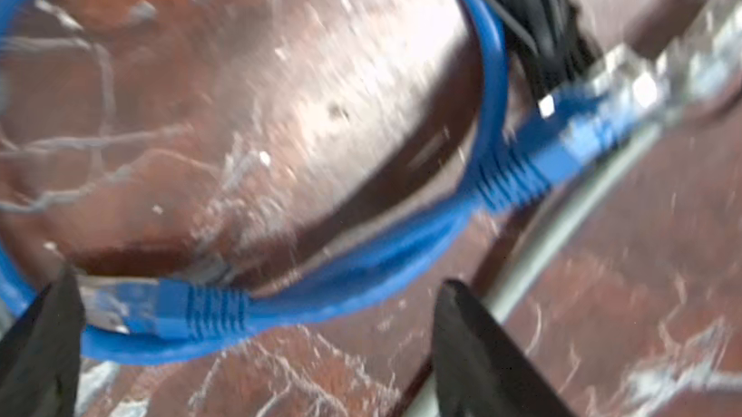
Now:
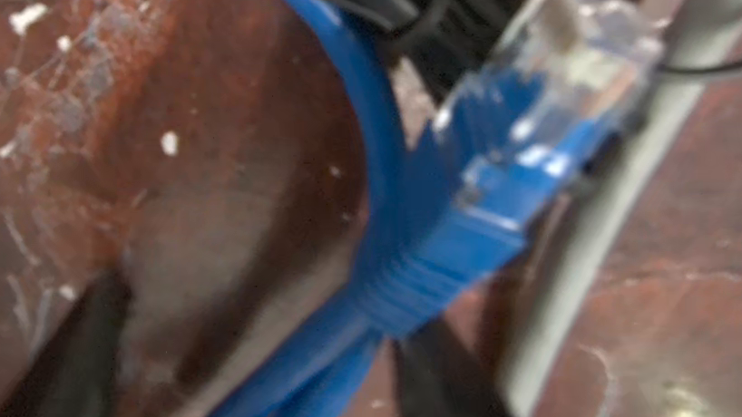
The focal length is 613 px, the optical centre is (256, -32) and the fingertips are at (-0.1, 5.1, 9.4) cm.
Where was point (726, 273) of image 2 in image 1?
[619, 274]
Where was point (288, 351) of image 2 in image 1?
[404, 225]
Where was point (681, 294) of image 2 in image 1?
[593, 281]
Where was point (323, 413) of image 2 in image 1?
[394, 280]
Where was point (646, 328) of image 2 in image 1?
[567, 299]
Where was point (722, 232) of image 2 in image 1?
[625, 245]
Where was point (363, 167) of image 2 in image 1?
[469, 133]
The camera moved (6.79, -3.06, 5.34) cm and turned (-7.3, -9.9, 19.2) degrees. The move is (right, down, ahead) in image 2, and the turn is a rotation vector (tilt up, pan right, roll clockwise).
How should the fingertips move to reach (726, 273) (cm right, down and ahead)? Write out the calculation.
Same point in image 1: (619, 274)
Lens distortion: small
Corrected for the turn = (619, 274) rotated by (7.3, 9.9, -19.2) degrees = (838, 54)
Shift in y = 54 - 273 = -219 px
Pixels from centre = 54 - (-32) = 86 px
Depth = (focal length * move down - pixels from centre * move ahead) / shift = (613 * (-3.06) - 86 * 5.34) / (-219) = (-1875.78 - 459.24) / (-219) = -2335.02 / (-219) = 10.7 cm
Right of the camera ~ 8.2 cm
Down from the camera ~ 5.0 cm
From the fingertips = (right, down, depth) - fingertips = (8.2, 5.0, 10.7) - (-0.1, 5.1, 9.4) = (8.3, -0.1, 1.3) cm
Would the fingertips close on that exact spot? no
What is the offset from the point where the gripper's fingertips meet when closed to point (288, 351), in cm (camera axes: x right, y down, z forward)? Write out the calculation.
Same point in image 1: (404, 225)
Lens distortion: small
Corrected for the turn = (404, 225) rotated by (7.3, 9.9, -19.2) degrees = (580, 71)
Shift in x = 580 - 288 = 292 px
Pixels from centre = 580 - 256 = 324 px
Depth = (focal length * move right - pixels from centre * move ahead) / shift = (613 * 6.79 - 324 * 5.34) / 292 = (4162.27 - 1730.16) / 292 = 2432.11 / 292 = 8.3 cm
Right of the camera ~ 0.4 cm
Down from the camera ~ 4.9 cm
From the fingertips = (right, down, depth) - fingertips = (0.4, 4.9, 8.3) - (-0.1, 5.1, 9.4) = (0.5, -0.2, -1.1) cm
Would the fingertips close on that exact spot? yes
